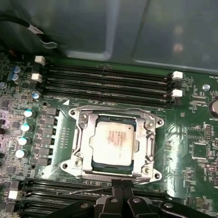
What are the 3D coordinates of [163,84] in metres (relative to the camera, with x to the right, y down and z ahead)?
(0.060, -0.027, 0.200)

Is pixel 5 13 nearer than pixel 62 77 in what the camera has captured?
Yes

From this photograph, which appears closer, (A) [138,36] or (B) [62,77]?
(A) [138,36]

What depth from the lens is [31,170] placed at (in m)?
0.180

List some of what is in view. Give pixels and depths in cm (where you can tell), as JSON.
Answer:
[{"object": "thin silver wire lever", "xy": [86, 190]}, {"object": "green circuit board", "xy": [199, 131], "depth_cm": 19.5}, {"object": "cpu socket bracket", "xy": [146, 135], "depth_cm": 18.6}]

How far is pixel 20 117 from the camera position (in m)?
0.191

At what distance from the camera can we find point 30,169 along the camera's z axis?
0.180 m

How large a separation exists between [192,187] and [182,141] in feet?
0.154

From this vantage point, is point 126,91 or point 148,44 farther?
point 126,91

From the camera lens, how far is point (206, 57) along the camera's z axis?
180 mm

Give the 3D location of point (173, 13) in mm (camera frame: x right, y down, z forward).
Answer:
(47, -69, 130)

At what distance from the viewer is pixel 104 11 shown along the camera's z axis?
0.140 m

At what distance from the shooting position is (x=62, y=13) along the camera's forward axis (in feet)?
0.482

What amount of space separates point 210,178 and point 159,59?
5.38 inches

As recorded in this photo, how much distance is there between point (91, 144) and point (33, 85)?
8.3 cm

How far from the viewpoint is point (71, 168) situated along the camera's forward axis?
178 millimetres

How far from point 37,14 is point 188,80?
0.170 metres

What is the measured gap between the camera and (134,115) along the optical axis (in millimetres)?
193
